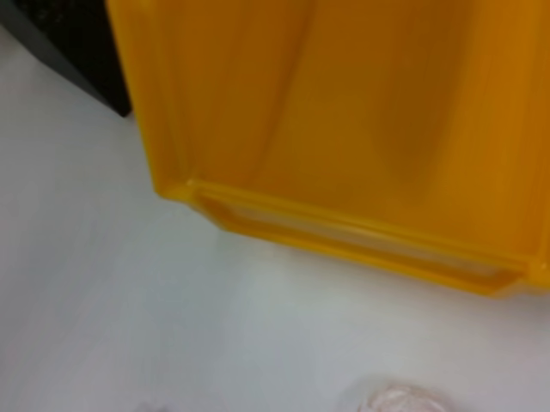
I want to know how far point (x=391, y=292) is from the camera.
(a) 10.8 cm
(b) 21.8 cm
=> b
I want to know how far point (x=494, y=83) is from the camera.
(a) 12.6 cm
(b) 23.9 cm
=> b
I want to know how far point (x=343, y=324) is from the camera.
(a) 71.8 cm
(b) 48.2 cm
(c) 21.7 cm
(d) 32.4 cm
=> c
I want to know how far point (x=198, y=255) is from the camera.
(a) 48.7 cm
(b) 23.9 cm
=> b
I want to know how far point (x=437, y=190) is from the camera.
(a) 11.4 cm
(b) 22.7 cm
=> b
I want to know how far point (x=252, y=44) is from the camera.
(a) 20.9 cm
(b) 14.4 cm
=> a
